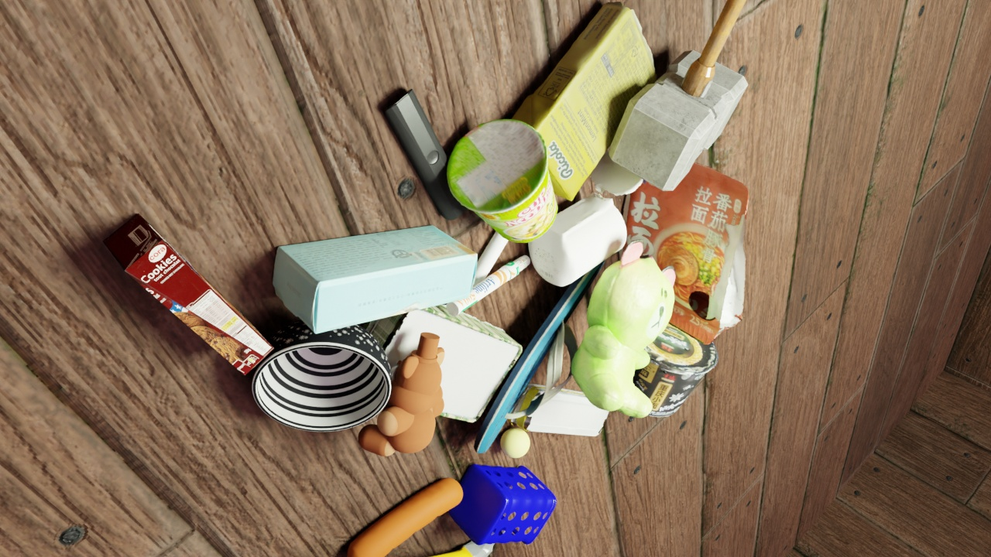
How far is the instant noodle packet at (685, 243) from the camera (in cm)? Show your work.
Endpoints: (701, 164), (701, 341)
True span ≈ 22.3 cm
Apparent span = 341 − 164 = 177 px
Focal length ≈ 710 px
Distance from the camera = focal length × true span ÷ apparent span = 710 × 22.3 ÷ 177 = 89.5 cm
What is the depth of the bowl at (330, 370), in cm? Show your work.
Endpoints: (252, 378), (391, 378)
True span ≈ 12.8 cm
Apparent span = 391 − 252 = 139 px
Distance from the camera = focal length × true span ÷ apparent span = 710 × 12.8 ÷ 139 = 65.4 cm
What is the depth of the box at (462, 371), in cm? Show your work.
Endpoints: (371, 322), (480, 417)
True span ≈ 15.8 cm
Apparent span = √((480 − 371)² + (417 − 322)²) = 145 px
Distance from the camera = focal length × true span ÷ apparent span = 710 × 15.8 ÷ 145 = 77.4 cm
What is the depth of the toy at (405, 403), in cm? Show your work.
Endpoints: (439, 336), (371, 453)
True span ≈ 13.2 cm
Apparent span = √((439 − 371)² + (453 − 336)²) = 135 px
Distance from the camera = focal length × true span ÷ apparent span = 710 × 13.2 ÷ 135 = 69.4 cm
